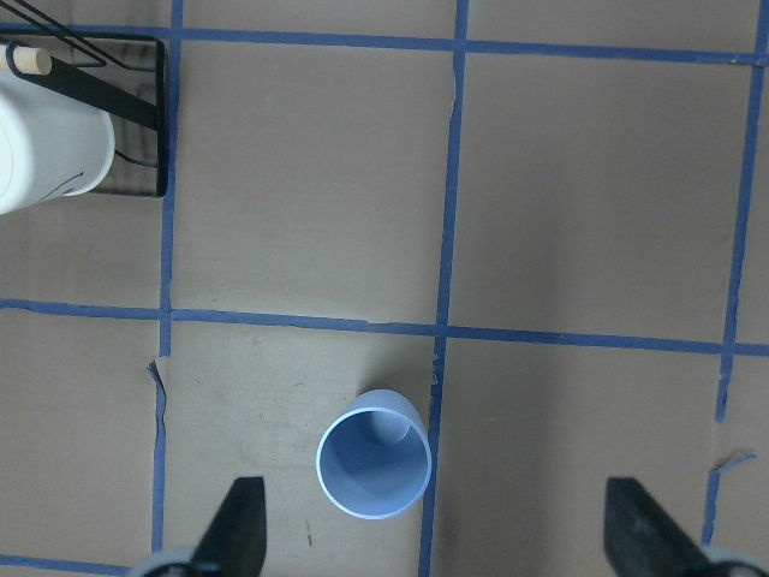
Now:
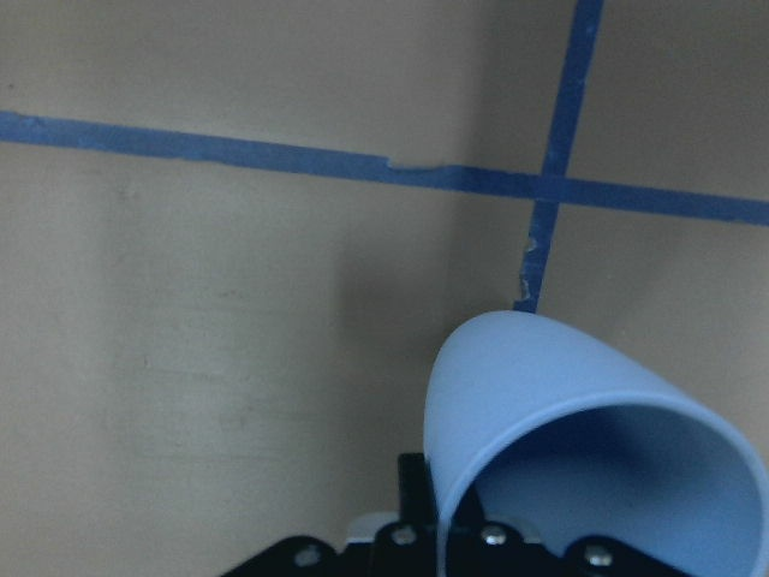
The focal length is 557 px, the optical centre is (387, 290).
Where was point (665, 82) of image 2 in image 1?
[486, 282]
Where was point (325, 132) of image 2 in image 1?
[339, 312]
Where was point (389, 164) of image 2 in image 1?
[368, 323]
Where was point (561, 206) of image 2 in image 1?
[447, 338]
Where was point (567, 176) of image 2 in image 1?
[448, 324]
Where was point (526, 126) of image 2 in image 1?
[427, 304]
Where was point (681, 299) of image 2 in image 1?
[515, 381]
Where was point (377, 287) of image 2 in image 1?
[366, 379]
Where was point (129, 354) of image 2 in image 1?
[254, 413]
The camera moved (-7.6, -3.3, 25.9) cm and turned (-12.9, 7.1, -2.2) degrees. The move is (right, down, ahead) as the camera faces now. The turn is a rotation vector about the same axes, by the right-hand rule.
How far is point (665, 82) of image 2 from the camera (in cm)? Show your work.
Match in image 1: (486, 282)
Lens distortion: small
Without the rotation = (486, 282) rotated by (12.9, -7.1, 2.2) degrees = (420, 157)
Shift in x = 420 - 665 = -245 px
Pixels from centre = 420 - 387 = 33 px
Depth = (focal length * move right - pixels from centre * move ahead) / shift = (557 * (-7.6) - 33 * 25.9) / (-245) = (-4233.2 - 854.7) / (-245) = -5087.9 / (-245) = 20.8 cm
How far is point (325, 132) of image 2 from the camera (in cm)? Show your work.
Match in image 1: (339, 312)
Lens distortion: small
Without the rotation = (339, 312) rotated by (12.9, -7.1, 2.2) degrees = (268, 181)
Shift in x = 268 - 325 = -57 px
Pixels from centre = 268 - 387 = -119 px
Depth = (focal length * move right - pixels from centre * move ahead) / shift = (557 * (-7.6) - (-119) * 25.9) / (-57) = (-4233.2 - (-3082.1)) / (-57) = -1151.1 / (-57) = 20.2 cm
